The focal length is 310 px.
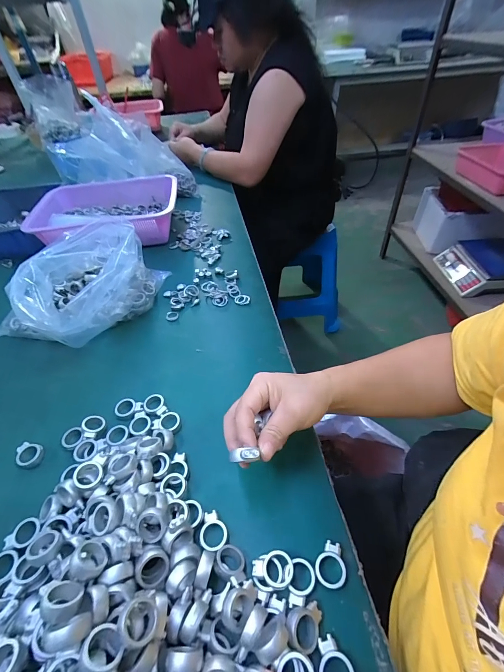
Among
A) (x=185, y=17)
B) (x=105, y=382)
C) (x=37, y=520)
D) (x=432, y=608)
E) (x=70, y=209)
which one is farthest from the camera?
(x=185, y=17)

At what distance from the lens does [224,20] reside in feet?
2.64

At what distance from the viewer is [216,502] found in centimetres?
32.0

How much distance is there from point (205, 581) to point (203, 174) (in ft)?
3.23

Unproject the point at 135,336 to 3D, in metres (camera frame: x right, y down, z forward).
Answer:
(-0.187, 0.002, 0.497)

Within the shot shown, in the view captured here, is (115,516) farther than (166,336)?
No

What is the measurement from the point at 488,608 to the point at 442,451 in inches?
9.36

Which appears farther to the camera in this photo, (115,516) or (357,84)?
(357,84)

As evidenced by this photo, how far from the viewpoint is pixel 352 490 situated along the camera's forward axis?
43.0cm

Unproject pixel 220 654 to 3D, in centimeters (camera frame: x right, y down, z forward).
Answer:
(-2.3, 23.0, 22.4)

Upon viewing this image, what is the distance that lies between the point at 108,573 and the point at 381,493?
13.14 inches

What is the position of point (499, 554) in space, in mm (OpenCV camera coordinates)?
(145, 128, 182)

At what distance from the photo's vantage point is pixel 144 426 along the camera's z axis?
38.0 cm

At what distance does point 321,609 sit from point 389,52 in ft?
6.80

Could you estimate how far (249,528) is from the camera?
302mm

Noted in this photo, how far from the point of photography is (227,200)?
0.83 metres

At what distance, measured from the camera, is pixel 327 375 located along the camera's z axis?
325 millimetres

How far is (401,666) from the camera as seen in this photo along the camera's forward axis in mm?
259

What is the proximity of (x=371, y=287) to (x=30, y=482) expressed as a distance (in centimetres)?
159.9

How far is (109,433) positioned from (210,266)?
361 mm

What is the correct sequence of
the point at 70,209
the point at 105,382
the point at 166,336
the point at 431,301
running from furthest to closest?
the point at 431,301 > the point at 70,209 > the point at 166,336 > the point at 105,382

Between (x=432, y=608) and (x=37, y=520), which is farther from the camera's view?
(x=37, y=520)

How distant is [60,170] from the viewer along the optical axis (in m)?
0.85
